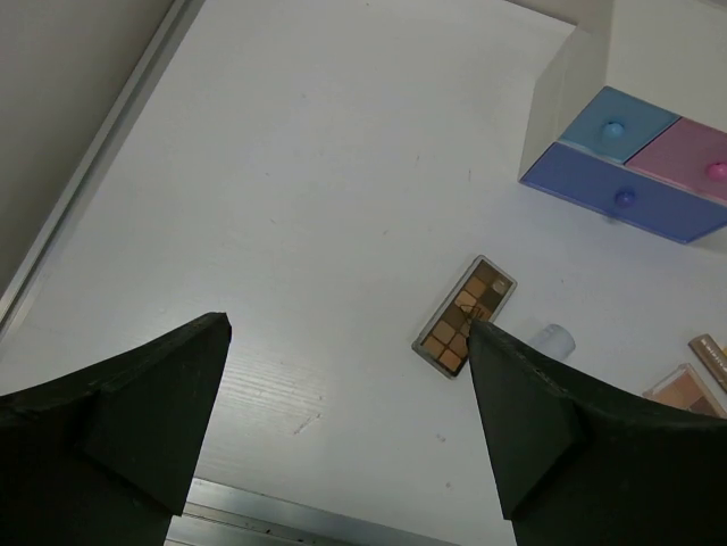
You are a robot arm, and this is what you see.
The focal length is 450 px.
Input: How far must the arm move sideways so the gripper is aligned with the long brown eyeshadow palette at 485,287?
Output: right 13.3 cm
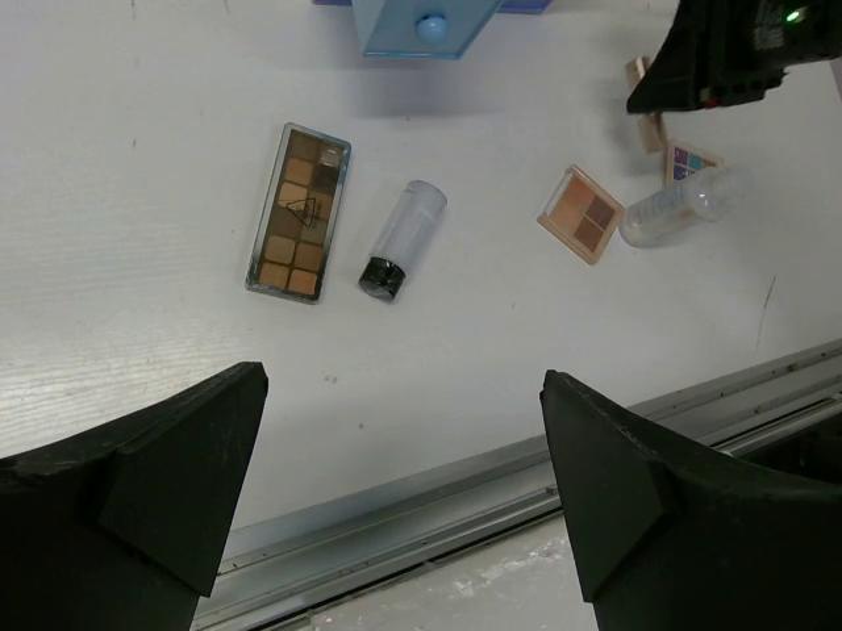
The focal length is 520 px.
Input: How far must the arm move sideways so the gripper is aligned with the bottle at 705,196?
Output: right 22.8 cm
